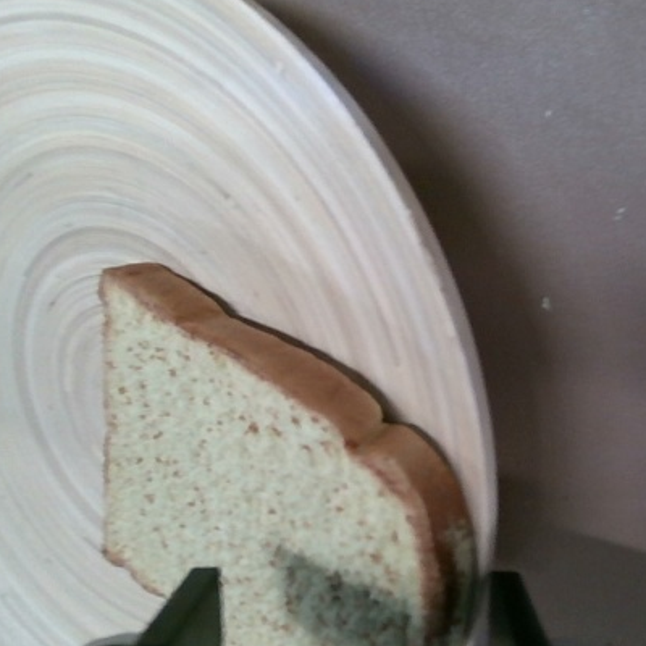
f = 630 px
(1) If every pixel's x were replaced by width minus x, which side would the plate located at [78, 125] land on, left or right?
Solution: Right
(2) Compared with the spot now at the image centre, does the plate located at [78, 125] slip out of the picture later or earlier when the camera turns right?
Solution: Earlier
